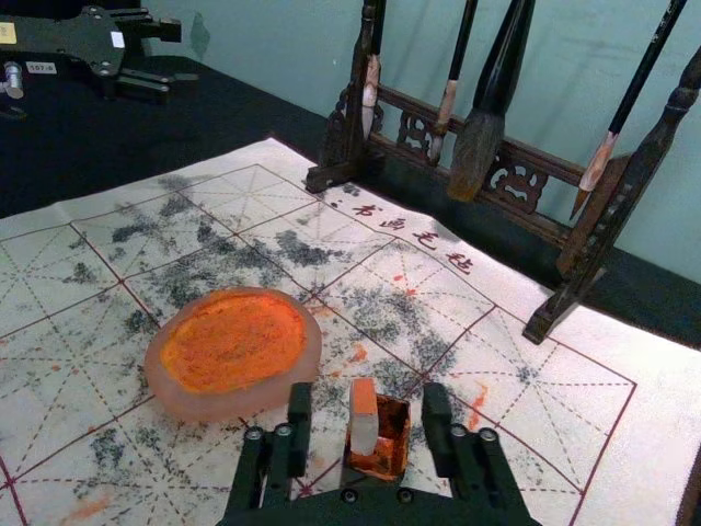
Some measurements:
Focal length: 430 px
A gripper closing on the round dish needs an opening of about 10 cm.
The segment joining the small orange-ended block at (363, 418) and the round dish at (196, 409) has a length of 12 cm.
In this photo, of the small open box and the grid-printed mat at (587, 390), the more distant one is the grid-printed mat.
